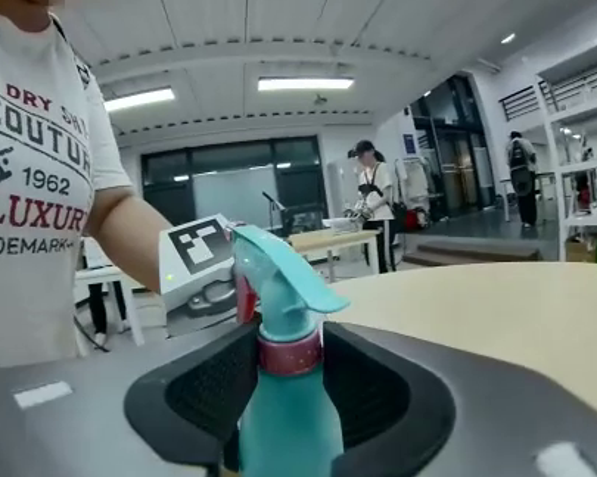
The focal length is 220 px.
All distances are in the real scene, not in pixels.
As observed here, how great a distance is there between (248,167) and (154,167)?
185.7 cm

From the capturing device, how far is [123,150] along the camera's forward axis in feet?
10.68

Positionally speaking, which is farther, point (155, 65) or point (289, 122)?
point (289, 122)

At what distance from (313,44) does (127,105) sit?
2250 millimetres

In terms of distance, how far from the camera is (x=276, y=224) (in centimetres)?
430.0

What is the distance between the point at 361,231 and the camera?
174.6 centimetres

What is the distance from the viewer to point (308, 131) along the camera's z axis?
4.08 metres

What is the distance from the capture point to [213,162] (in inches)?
154.12

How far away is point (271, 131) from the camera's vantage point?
393.3 centimetres

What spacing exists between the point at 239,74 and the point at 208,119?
4.490 ft

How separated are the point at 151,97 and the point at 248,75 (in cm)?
126.6

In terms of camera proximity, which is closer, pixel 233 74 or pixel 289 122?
pixel 233 74

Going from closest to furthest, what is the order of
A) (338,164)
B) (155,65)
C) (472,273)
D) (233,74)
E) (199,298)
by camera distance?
(199,298) → (472,273) → (155,65) → (233,74) → (338,164)

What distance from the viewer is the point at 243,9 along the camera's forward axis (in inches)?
53.20

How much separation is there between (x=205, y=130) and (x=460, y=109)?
636.5 centimetres

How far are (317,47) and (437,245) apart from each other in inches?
123.22

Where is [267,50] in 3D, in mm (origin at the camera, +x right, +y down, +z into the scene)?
(-315, -1975, 1859)

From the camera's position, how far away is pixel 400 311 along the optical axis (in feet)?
1.38

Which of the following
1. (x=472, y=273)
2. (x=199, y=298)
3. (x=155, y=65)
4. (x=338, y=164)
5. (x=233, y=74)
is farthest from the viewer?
(x=338, y=164)

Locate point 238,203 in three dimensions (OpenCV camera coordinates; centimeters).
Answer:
(-115.6, -65.1, 412.0)

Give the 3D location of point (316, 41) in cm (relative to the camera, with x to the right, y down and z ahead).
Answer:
(22.1, -218.4, 193.6)

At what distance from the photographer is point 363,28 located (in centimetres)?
175.6

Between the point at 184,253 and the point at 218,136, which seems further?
the point at 218,136
